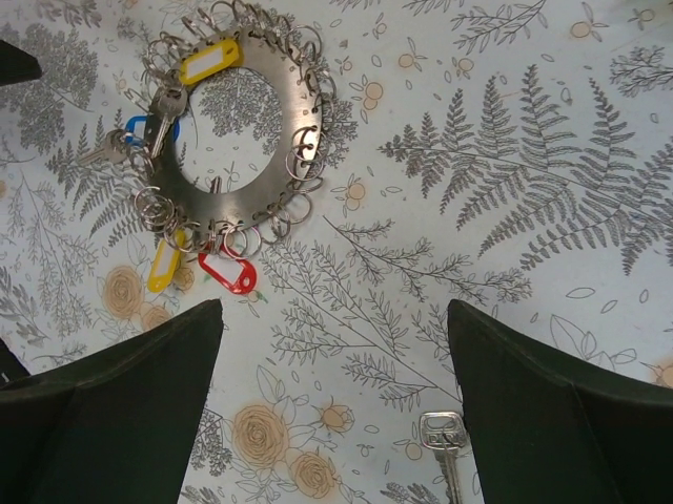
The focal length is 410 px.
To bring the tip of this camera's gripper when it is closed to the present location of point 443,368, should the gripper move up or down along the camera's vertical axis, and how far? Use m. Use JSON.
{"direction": "down", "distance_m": 0.041}

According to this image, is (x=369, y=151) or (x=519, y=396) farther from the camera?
(x=369, y=151)

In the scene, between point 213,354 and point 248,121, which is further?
point 248,121

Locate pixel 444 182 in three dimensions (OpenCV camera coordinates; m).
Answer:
(0.059, -0.041, 0.226)

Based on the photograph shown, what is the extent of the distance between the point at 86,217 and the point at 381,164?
0.238 meters

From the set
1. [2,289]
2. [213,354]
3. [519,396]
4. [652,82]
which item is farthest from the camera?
[2,289]

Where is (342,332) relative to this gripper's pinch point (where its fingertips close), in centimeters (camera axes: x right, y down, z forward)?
(0.5, 2.5, 9.4)

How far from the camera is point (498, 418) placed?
10.2 cm

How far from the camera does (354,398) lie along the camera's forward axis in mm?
239

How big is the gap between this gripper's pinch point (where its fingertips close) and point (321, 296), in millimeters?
100

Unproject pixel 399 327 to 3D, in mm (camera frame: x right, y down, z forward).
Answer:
(35, 39, 232)

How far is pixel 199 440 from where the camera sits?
0.276 m

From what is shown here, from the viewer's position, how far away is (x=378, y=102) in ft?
0.791

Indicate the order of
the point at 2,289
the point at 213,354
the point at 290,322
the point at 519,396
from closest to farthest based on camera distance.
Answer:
the point at 519,396 → the point at 213,354 → the point at 290,322 → the point at 2,289

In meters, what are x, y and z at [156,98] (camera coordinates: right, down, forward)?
(-0.130, -0.114, 0.296)

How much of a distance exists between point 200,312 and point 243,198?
0.150 m

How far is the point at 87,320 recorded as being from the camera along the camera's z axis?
317mm

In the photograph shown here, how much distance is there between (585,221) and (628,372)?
7.4 cm

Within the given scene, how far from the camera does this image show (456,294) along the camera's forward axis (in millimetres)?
221

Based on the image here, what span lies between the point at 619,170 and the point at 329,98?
161 millimetres

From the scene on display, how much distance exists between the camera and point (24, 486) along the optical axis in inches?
2.37

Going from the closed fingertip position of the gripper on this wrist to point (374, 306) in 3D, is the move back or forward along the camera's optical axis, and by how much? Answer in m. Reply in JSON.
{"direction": "forward", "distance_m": 0.088}

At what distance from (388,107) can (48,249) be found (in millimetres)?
295

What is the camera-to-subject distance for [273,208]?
25.6cm

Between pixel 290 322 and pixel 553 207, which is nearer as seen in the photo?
pixel 553 207

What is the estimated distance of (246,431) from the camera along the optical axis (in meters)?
0.263

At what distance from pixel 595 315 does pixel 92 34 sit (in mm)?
404
